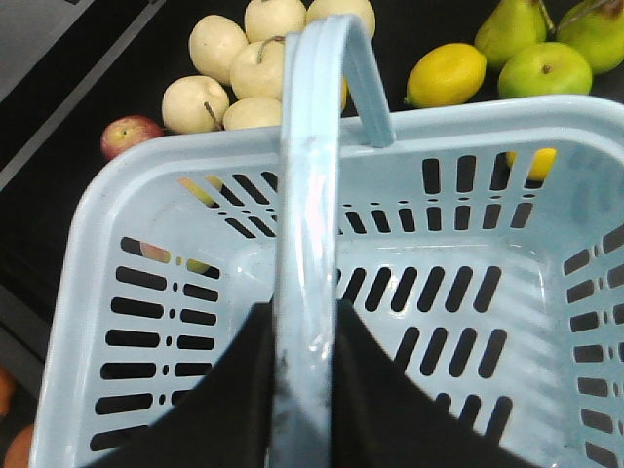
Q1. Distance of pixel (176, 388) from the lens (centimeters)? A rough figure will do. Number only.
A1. 30

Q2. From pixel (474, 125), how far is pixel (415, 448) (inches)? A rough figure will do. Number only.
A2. 7

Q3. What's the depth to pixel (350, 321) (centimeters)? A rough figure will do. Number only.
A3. 10

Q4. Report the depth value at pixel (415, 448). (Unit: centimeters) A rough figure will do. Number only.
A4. 6

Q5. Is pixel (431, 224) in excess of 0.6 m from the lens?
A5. No

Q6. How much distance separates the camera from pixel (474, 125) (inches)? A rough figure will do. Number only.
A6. 8

